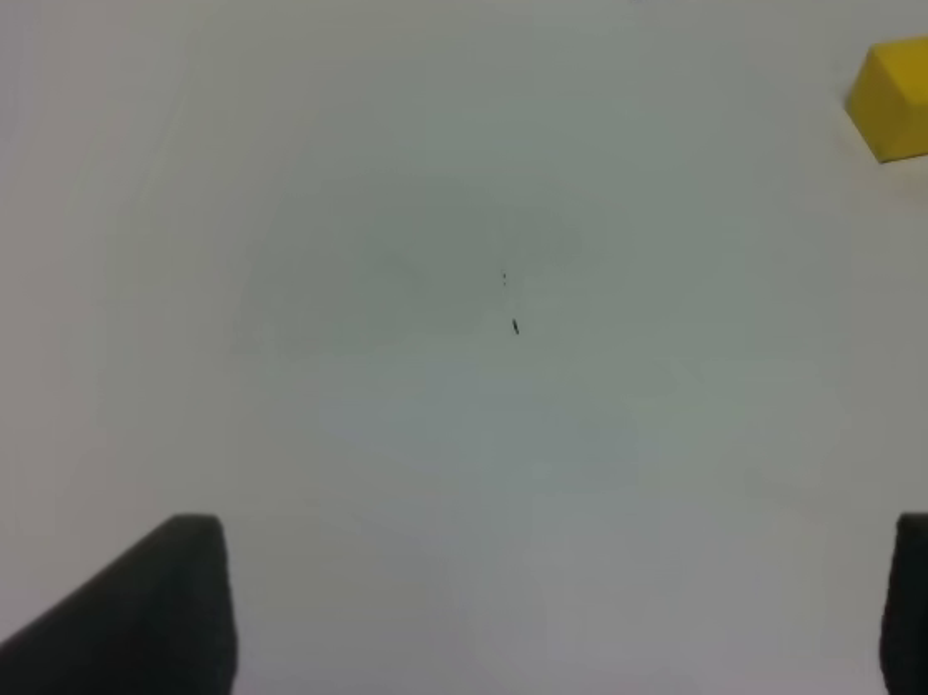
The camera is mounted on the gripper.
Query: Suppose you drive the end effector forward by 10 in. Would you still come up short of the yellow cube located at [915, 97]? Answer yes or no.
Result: yes
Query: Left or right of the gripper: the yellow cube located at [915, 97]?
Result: right
